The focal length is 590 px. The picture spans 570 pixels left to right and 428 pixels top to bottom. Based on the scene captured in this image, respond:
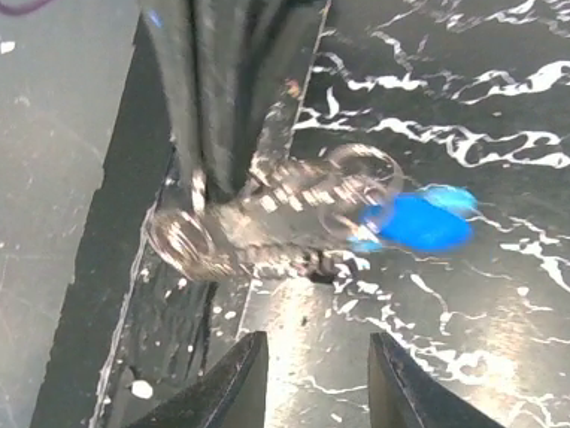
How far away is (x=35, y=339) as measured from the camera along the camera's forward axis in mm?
491

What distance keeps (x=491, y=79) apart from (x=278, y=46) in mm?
296

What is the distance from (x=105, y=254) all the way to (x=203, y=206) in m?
0.346

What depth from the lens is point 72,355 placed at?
480 millimetres

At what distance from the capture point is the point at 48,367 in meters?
0.483

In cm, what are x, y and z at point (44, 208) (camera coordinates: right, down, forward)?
(-20.3, -0.4, 50.9)

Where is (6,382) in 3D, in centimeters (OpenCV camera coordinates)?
(-23.2, 14.1, 49.0)

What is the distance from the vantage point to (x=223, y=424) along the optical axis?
3.40 inches

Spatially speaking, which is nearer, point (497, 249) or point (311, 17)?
point (311, 17)

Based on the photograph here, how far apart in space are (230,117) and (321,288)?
0.296 metres

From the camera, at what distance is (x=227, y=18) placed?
0.151 meters

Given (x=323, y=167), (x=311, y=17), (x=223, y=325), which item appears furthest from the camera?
(x=223, y=325)

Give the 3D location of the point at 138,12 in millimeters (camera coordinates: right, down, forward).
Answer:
(-123, -169, 519)

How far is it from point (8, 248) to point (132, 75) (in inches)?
7.11

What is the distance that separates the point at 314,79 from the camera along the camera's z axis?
1.545 ft

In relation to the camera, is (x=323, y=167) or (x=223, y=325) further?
(x=223, y=325)

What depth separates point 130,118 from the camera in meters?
0.503

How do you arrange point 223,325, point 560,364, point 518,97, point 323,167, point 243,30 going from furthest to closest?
point 223,325, point 518,97, point 560,364, point 323,167, point 243,30

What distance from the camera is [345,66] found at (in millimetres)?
466

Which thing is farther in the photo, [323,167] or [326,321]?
[326,321]

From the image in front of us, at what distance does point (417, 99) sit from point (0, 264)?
371 mm

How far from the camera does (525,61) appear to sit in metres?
0.433

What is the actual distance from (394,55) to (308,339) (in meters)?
0.227
